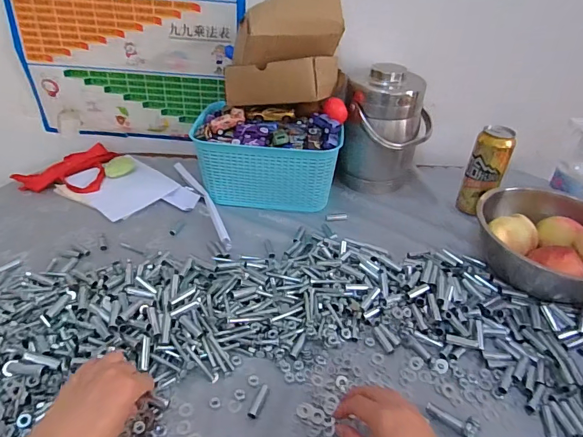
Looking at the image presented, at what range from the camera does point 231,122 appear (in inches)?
28.99

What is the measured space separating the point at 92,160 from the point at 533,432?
919mm

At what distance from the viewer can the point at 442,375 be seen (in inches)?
20.10

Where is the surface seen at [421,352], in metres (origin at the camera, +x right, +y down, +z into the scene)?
(0.171, 0.176, 0.534)

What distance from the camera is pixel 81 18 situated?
0.803 meters

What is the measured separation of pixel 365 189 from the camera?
2.773 feet

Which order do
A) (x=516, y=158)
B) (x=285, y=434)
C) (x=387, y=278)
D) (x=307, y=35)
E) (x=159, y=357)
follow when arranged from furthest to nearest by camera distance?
(x=516, y=158)
(x=307, y=35)
(x=387, y=278)
(x=159, y=357)
(x=285, y=434)

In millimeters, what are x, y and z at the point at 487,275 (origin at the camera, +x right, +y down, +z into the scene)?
(301, 88, 623)

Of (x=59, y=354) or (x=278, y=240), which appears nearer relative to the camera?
(x=59, y=354)

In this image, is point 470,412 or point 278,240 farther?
point 278,240

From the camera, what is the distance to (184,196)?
0.802 meters

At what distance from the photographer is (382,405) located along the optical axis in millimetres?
389

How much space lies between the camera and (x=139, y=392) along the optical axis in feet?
1.341

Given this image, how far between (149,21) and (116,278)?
520mm

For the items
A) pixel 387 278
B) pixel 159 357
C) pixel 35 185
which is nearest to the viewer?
pixel 159 357

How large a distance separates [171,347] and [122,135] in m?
0.618

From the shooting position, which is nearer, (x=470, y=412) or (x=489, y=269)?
(x=470, y=412)

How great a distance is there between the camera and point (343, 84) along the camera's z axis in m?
0.797

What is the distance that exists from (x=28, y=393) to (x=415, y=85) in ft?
2.486

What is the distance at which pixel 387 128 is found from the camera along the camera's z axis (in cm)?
79.6

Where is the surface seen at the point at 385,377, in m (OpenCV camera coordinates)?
(0.118, 0.199, 0.509)

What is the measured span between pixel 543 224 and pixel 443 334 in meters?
0.290

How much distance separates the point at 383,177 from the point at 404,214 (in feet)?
0.311
